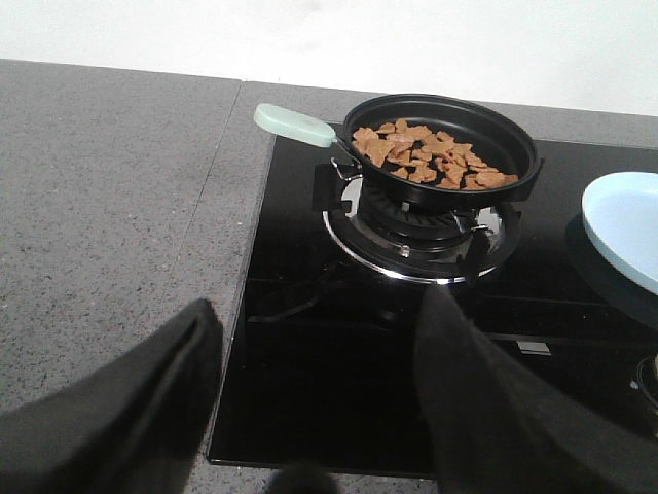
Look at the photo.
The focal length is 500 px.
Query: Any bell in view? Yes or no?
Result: No.
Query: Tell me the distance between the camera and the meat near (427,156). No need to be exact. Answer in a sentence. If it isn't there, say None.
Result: The meat near (427,156) sits about 43 cm away.
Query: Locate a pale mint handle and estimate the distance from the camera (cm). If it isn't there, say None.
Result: (295,125), 37 cm
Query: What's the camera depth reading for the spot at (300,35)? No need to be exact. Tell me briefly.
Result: 65 cm, roughly.
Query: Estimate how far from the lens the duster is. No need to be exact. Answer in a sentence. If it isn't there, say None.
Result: None
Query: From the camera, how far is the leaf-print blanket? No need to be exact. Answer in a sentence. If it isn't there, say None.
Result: None
